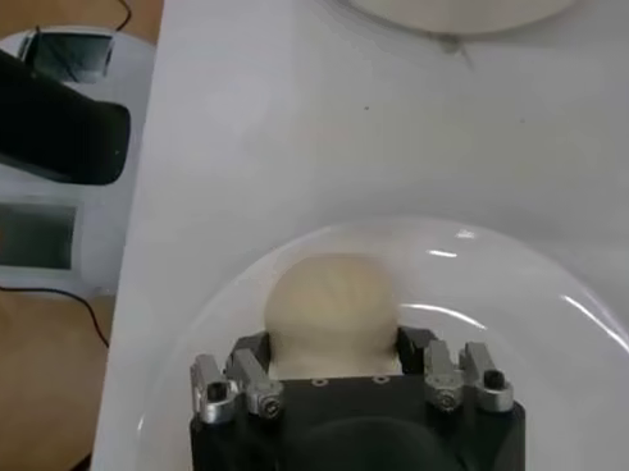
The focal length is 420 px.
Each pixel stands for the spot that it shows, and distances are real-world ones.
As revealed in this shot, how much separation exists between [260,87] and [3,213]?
73.4 centimetres

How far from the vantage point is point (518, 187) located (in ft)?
0.96

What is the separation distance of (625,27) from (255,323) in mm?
351

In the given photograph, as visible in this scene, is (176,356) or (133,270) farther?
(133,270)

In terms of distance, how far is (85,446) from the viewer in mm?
928

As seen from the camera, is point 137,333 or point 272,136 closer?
point 137,333

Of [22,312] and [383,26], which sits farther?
[22,312]

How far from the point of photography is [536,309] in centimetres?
26.1

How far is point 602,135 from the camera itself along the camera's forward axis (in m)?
0.30

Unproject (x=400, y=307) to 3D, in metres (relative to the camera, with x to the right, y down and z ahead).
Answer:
(0.054, 0.046, 0.265)

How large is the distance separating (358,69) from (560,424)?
10.67 inches

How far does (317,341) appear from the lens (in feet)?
0.74

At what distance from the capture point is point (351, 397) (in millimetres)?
154

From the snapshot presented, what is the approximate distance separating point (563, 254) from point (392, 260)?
121 mm

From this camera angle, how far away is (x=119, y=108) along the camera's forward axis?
2.745 ft

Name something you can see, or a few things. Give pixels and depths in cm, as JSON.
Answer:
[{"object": "plate", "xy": [566, 333], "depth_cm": 25.8}, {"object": "bun", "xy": [331, 307], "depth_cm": 22.8}]

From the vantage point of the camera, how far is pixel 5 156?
0.68 metres

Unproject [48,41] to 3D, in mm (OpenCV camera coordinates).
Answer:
(-570, -415, 900)
